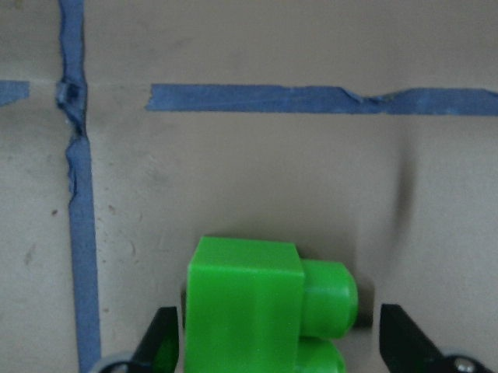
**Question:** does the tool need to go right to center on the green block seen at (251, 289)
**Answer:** no

